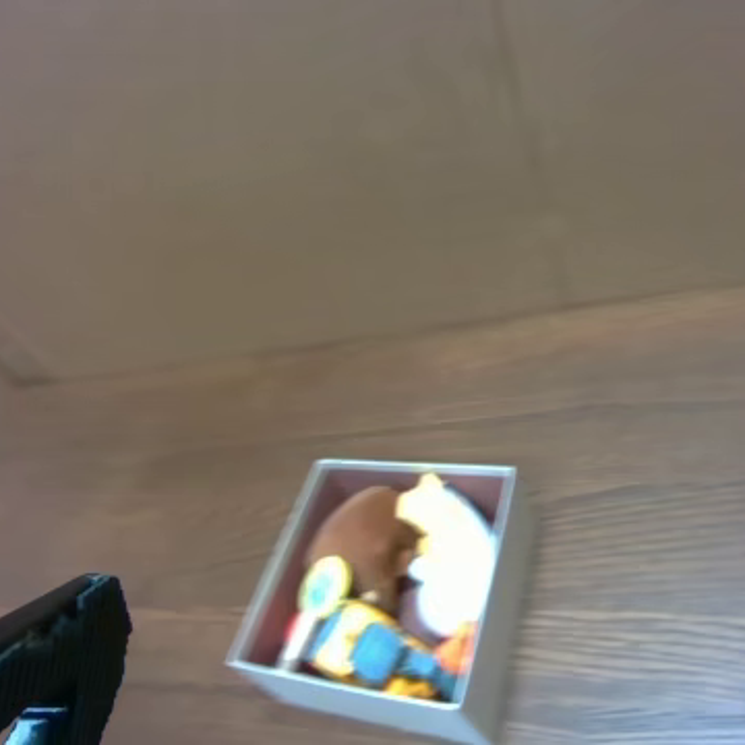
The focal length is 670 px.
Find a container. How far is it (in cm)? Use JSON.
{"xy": [338, 696], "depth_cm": 49.9}
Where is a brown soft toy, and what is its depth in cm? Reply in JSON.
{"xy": [365, 537], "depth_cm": 56.8}
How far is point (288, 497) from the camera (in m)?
0.741
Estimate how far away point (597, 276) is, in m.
0.763
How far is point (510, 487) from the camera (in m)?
0.545
